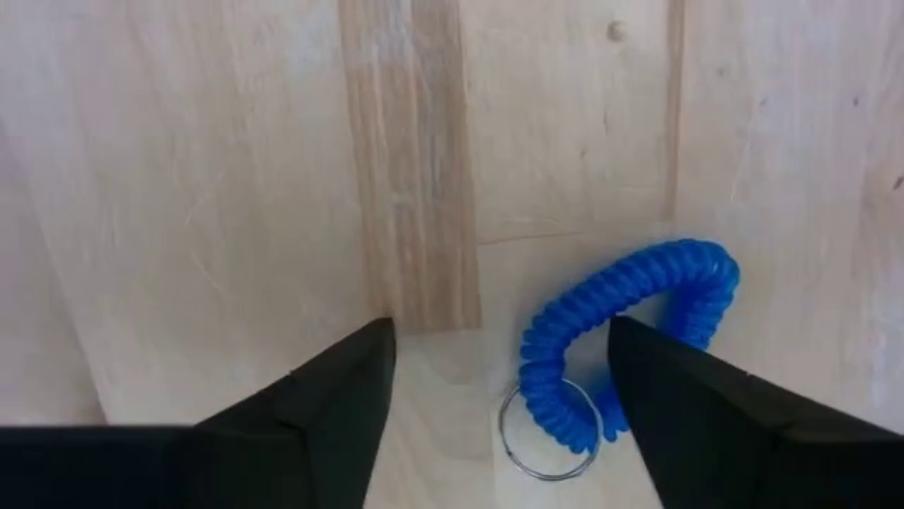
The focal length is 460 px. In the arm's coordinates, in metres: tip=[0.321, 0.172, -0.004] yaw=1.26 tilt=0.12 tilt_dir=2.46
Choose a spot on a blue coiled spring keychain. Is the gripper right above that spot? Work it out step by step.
Blue coiled spring keychain: at (609, 291)
Spot straight below the gripper: (497, 335)
Offset right in the picture: about 0.023 m
Offset up in the picture: about 0.015 m
Picture right, in the arm's axes = (cos(yaw), sin(yaw)) = (cos(1.26), sin(1.26)) = (0.306, 0.952)
Picture up, in the arm's axes = (-sin(yaw), cos(yaw)) = (-0.952, 0.306)
Move = offset right * picture right + offset up * picture up = 0.023 * (0.306, 0.952) + 0.015 * (-0.952, 0.306) = (-0.007, 0.026) m
Goal = tip + move = (0.321, 0.172) + (-0.007, 0.026) = (0.314, 0.198) m
Distance to move = sqrt((-0.007)^2 + 0.026^2) = 0.027 m
Lined up (within 0.02 m)? 0.027 >= 0.02, so no
